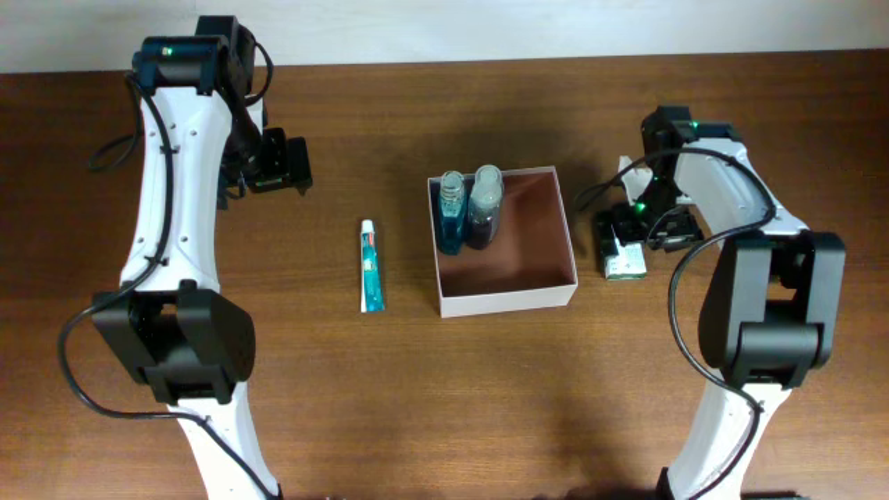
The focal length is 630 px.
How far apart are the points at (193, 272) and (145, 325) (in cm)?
9.1
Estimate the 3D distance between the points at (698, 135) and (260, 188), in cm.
48.8
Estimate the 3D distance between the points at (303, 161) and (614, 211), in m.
0.420
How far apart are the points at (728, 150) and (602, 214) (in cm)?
24.6
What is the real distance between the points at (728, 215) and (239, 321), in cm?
45.1
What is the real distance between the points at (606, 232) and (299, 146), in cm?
42.5
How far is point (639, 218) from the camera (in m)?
0.841
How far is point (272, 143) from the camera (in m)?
0.724
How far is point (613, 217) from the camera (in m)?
0.871
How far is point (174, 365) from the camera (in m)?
0.531
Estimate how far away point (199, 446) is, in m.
0.592
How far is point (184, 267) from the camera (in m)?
0.492
